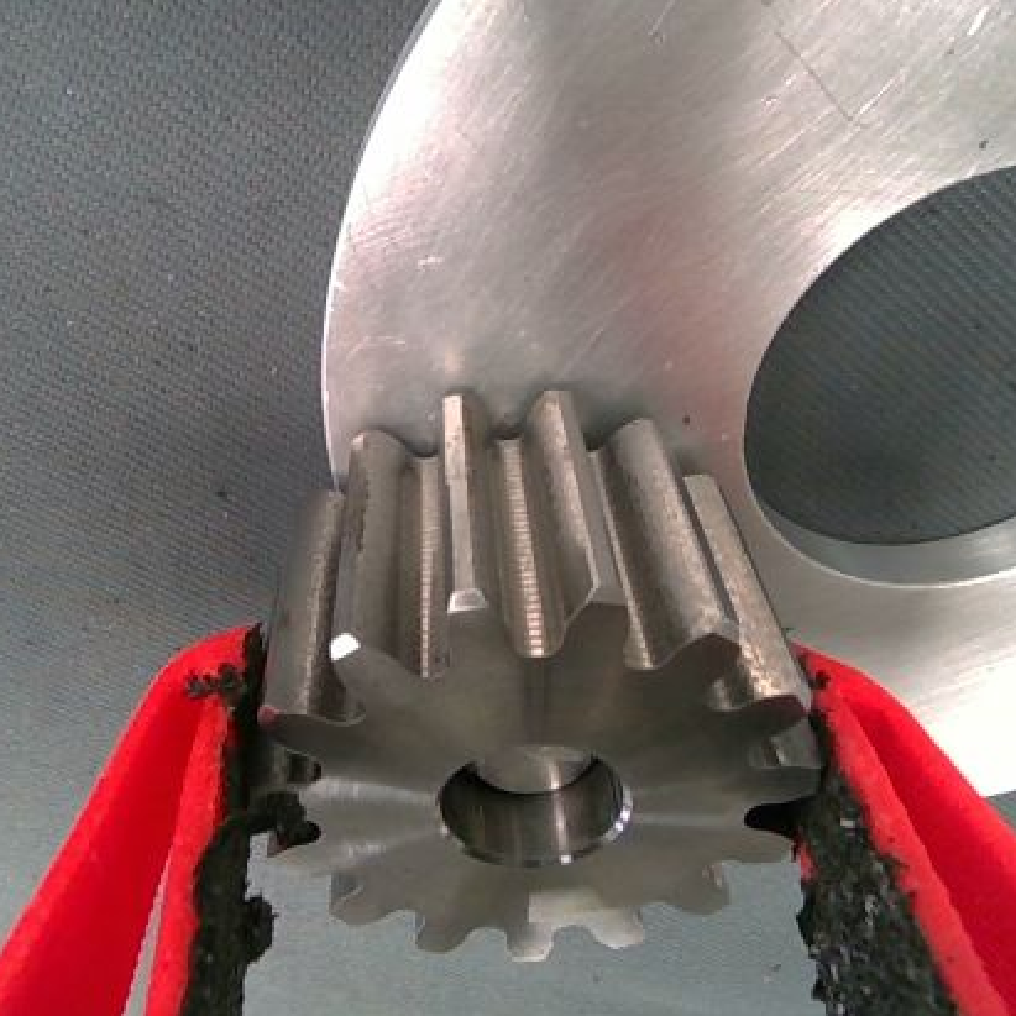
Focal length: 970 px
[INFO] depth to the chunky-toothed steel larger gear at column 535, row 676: 73 mm.
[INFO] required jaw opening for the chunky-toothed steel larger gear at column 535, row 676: 42 mm.
